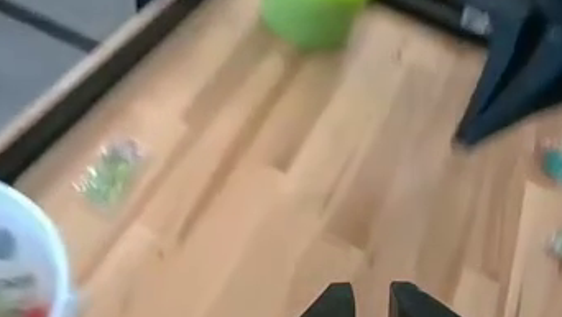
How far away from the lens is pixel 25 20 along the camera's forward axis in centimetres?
191.7

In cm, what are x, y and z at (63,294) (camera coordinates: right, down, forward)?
(-10.6, 6.7, 26.4)

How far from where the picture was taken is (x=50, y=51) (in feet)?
6.00

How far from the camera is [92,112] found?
0.50 meters

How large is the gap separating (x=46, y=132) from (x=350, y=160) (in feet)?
0.88

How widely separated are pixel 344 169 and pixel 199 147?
13.6 centimetres

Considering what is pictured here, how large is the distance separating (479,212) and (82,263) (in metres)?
0.35

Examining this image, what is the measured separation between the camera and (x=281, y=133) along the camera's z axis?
0.53 m

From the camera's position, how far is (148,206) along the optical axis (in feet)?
1.46

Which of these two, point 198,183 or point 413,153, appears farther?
point 413,153

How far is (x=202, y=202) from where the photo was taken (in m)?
0.46

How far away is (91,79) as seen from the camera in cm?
51.4

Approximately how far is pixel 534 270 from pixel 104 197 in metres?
0.38

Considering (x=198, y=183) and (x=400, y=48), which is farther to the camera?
(x=400, y=48)

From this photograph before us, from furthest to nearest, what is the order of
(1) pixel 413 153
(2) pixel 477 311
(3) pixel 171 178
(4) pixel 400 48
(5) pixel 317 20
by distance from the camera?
(4) pixel 400 48
(5) pixel 317 20
(1) pixel 413 153
(3) pixel 171 178
(2) pixel 477 311

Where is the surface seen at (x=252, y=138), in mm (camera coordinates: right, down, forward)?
(-26, -18, 515)

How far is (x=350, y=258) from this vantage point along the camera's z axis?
1.451 ft

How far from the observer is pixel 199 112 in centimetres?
52.7

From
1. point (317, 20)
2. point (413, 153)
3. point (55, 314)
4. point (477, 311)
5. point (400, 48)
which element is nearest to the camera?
point (55, 314)

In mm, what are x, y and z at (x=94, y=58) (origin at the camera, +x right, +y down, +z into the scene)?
(-176, -94, 536)

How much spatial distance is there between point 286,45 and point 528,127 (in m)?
0.29

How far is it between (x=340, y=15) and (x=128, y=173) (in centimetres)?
28.7

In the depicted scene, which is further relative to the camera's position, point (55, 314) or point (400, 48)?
point (400, 48)
